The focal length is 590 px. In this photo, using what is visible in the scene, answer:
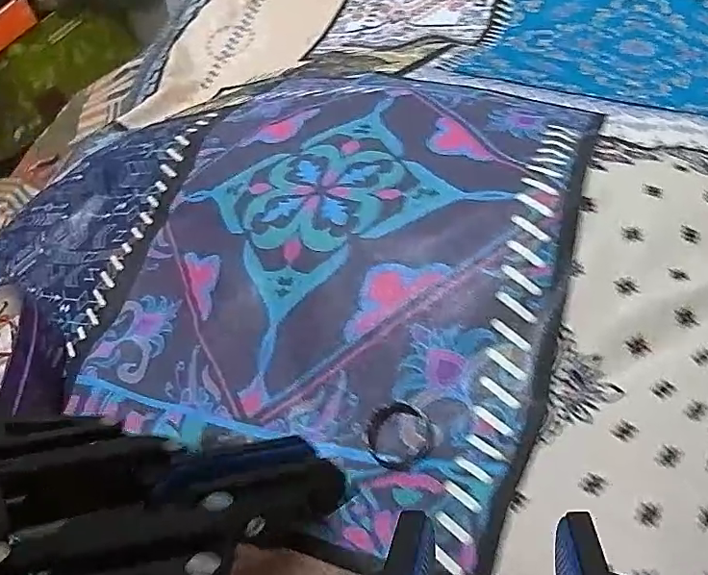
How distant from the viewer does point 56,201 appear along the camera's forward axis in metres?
0.36

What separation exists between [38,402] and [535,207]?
21.7 centimetres

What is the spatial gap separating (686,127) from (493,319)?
0.18 metres

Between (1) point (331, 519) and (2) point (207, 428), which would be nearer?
(1) point (331, 519)

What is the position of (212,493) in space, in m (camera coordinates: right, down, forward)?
(-0.040, 0.053, 0.149)

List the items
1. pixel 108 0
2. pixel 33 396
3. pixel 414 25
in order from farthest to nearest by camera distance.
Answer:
pixel 108 0, pixel 414 25, pixel 33 396

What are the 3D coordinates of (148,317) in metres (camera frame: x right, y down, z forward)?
(-0.092, 0.011, 0.255)

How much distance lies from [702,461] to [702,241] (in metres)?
0.09

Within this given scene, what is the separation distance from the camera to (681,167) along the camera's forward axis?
0.688 feet

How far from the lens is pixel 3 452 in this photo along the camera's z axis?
0.14 metres

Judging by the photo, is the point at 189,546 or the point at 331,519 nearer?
the point at 189,546

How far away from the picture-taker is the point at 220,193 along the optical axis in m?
0.28

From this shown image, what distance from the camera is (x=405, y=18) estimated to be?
1.760 ft

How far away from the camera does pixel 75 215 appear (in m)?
0.33

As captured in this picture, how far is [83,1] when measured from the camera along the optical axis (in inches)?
57.66

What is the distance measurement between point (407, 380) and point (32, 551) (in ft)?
0.43

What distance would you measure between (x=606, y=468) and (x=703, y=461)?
0.03 metres

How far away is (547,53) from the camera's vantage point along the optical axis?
43.5cm

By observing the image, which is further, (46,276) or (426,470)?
(46,276)

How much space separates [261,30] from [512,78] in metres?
0.33

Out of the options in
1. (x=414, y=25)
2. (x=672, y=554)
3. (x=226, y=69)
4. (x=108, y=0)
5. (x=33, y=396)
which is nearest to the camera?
(x=672, y=554)

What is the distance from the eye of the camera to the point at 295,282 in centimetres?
22.9

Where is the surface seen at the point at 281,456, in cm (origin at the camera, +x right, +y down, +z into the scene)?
(-2.3, 5.0, 17.5)
